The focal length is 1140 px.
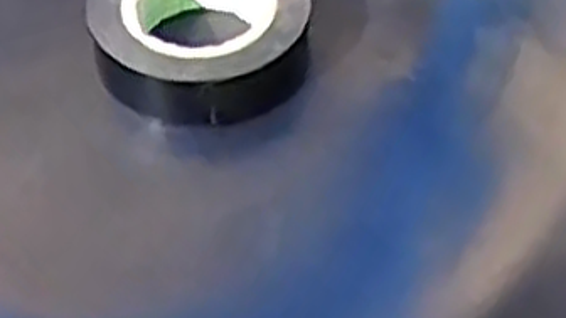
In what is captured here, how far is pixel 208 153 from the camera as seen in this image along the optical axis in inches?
11.03

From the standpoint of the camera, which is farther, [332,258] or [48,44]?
[48,44]

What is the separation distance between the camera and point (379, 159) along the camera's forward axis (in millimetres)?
285

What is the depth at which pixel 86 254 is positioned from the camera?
0.884ft

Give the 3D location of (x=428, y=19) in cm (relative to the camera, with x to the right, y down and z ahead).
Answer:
(4.0, -3.8, 31.1)

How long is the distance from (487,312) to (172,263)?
0.265ft

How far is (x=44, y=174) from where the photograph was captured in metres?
0.283

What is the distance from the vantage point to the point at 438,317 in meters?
0.277

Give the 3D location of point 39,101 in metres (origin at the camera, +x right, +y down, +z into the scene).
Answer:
(-0.063, -0.015, 0.296)

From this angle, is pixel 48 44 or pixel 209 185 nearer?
pixel 209 185

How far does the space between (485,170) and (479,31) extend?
40 mm

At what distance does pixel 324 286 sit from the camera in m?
0.267

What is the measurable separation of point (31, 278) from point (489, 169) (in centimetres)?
12.0

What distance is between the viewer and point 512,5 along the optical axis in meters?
0.320

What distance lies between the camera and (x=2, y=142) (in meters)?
0.290

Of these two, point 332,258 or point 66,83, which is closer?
point 332,258

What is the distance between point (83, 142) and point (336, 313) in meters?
0.077

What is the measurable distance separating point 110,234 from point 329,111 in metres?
0.063

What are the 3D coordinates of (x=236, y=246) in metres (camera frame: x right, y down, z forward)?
(-0.011, 0.021, 0.269)

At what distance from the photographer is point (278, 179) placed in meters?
0.278

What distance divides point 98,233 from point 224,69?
50 millimetres
